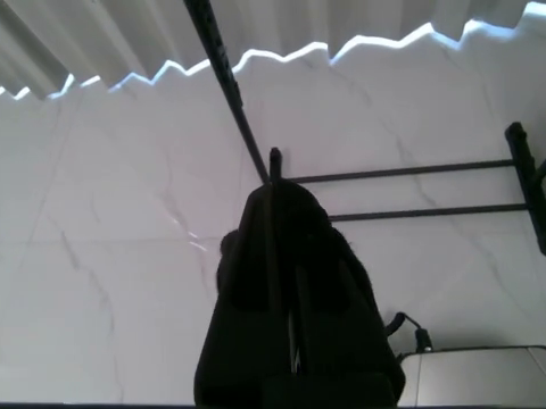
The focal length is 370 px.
the spot at pixel <444, 185> depth (from camera):
113 cm.
larger camera distance the spot at pixel <498, 277> or the spot at pixel <160, 165>:
The spot at pixel <160, 165>.
3D dist the spot at pixel <444, 185> to the spot at pixel <498, 277>:
29 cm.
farthest of the spot at pixel <156, 144> and the spot at pixel <139, 300>:
The spot at pixel <156, 144>.
